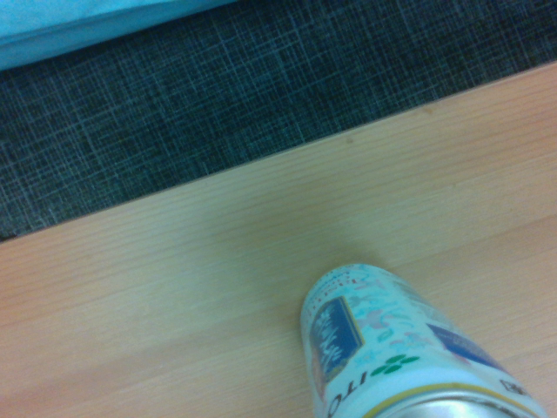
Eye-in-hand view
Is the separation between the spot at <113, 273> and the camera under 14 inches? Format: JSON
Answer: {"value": true}
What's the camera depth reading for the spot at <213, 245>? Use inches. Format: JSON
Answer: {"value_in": 9.5}
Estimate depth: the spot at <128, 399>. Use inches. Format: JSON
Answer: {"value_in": 9.7}
